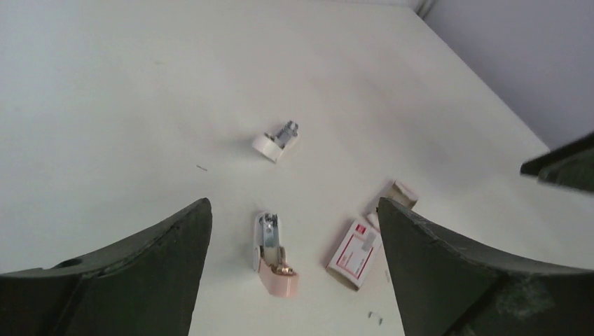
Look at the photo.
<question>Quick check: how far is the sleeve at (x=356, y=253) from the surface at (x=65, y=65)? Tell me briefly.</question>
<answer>About 15.1 inches apart.</answer>
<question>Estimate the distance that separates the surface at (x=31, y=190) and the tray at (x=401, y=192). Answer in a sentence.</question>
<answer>It comes to 15.3 inches.</answer>
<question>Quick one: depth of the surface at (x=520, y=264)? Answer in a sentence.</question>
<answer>It's about 2.7 inches away.</answer>
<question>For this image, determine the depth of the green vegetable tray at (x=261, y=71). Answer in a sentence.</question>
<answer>I can't find the green vegetable tray in this picture.</answer>
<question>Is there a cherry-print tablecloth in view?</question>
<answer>No.</answer>
